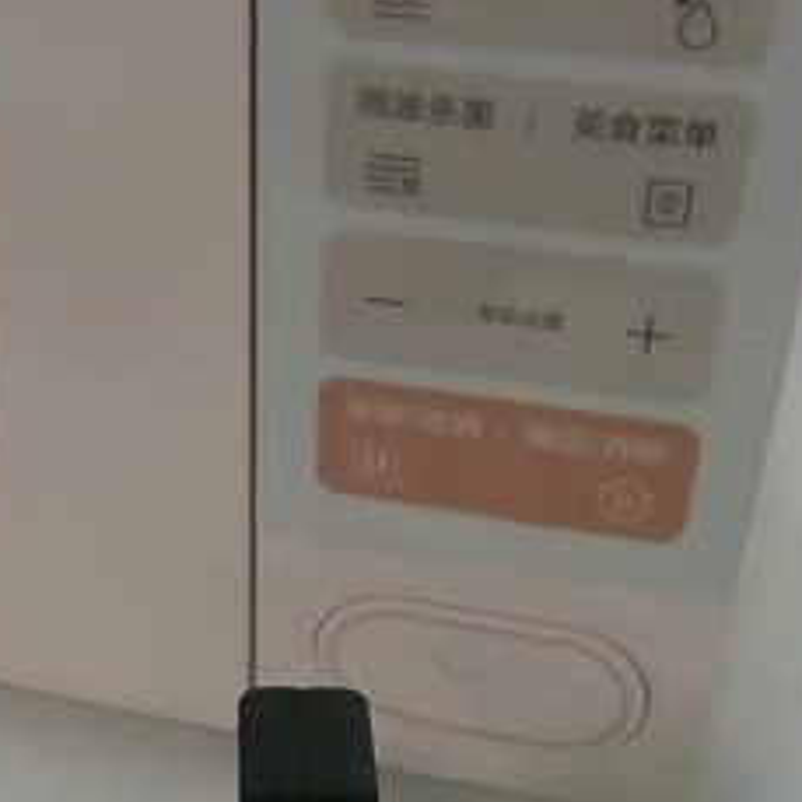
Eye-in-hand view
The estimate for the length of the orange key located at (506, 457) is 5.8 centimetres.
The estimate for the length of the button located at (481, 674) is 5.7 centimetres.
The real-world distance between the button located at (481, 674) and the orange key located at (506, 457) is approximately 4.7 centimetres.
